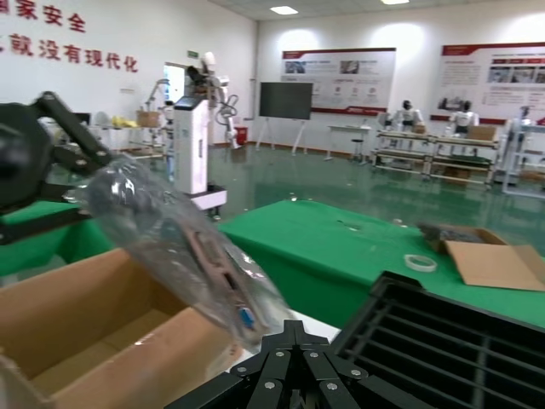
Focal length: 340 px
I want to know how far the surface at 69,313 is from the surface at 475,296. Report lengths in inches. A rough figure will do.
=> 37
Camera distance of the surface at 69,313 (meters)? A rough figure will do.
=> 0.54
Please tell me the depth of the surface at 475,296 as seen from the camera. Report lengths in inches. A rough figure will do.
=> 34
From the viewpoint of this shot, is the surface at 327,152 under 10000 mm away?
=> yes
